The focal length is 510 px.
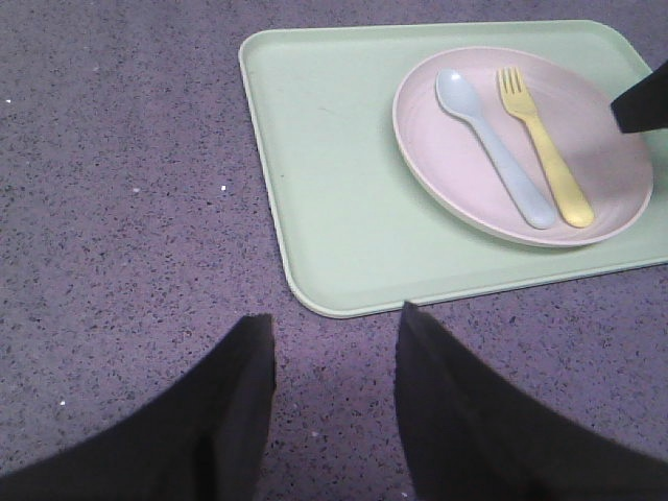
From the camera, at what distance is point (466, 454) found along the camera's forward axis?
7.5 cm

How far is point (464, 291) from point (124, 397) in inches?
8.17

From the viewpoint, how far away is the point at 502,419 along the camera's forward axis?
0.239 feet

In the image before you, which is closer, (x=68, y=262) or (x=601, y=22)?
(x=68, y=262)

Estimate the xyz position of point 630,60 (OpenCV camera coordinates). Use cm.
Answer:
(28.6, -16.2, 49.9)

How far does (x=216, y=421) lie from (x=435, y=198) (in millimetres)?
289

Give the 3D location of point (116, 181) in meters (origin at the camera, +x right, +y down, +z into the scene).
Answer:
(-0.148, -0.031, 0.349)

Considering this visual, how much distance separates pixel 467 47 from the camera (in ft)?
1.43

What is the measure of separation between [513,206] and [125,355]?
274 millimetres

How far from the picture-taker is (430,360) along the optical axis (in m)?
0.09

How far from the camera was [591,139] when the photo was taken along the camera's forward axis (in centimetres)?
42.1

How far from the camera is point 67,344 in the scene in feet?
0.93

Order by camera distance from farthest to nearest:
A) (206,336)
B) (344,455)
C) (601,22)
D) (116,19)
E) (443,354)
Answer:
1. (601,22)
2. (116,19)
3. (206,336)
4. (344,455)
5. (443,354)

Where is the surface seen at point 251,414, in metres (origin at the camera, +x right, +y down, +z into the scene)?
(-0.015, 0.034, 0.092)

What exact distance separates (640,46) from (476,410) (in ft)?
1.90

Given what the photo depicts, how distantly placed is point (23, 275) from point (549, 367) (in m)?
0.32

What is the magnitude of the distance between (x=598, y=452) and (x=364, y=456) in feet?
0.76

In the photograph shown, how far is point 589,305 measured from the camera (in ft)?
1.14

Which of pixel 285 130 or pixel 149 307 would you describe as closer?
pixel 149 307

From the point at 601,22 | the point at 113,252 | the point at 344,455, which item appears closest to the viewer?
the point at 344,455

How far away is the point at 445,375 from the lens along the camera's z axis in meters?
0.09

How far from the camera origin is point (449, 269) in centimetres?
34.3

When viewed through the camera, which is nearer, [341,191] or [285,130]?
[341,191]
